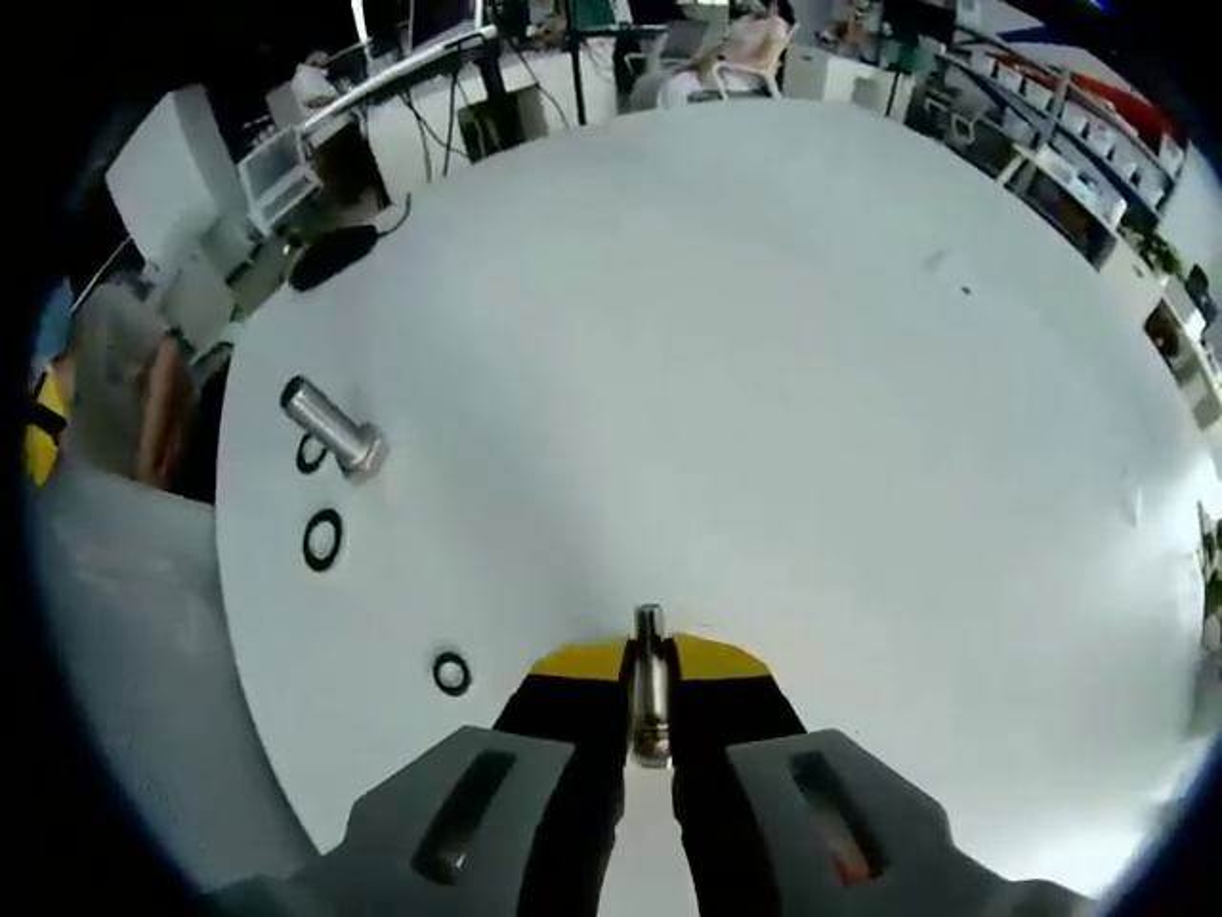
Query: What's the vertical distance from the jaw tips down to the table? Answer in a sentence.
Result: To bring its tips level with the table, the hand must descend 1.9 cm.
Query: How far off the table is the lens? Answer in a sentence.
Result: The camera is 15.8 cm above the table.
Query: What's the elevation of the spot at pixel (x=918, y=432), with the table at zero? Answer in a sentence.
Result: The spot at pixel (x=918, y=432) is 0.0 cm above the table.
